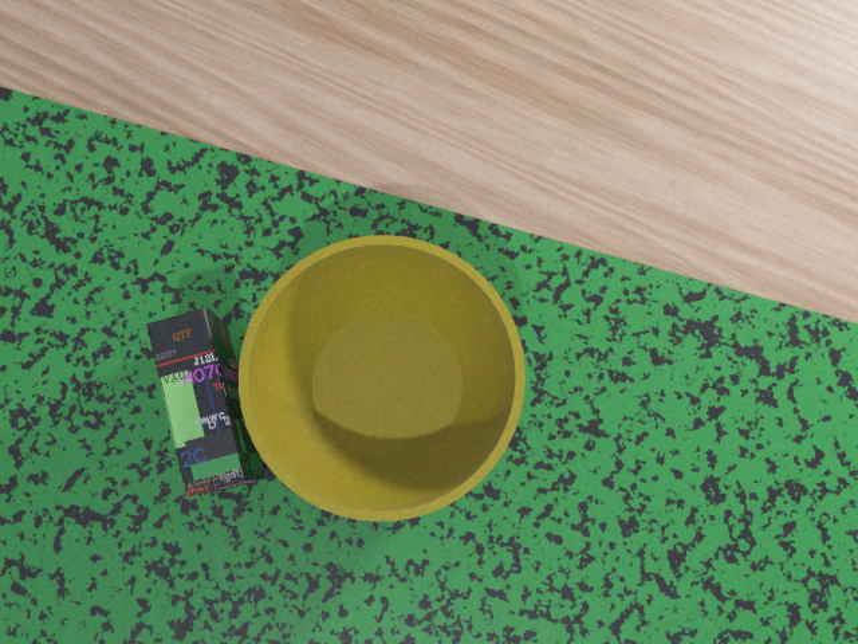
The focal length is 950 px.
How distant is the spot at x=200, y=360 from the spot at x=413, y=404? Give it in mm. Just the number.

86

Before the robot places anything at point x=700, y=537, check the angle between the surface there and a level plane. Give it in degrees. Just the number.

0

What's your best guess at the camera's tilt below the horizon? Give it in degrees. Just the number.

82

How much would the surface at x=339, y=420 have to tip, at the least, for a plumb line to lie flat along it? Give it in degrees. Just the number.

90

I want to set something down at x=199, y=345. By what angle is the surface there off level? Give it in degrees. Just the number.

0

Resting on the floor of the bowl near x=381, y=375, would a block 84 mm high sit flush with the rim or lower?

No

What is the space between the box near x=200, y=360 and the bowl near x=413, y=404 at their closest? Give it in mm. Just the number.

8

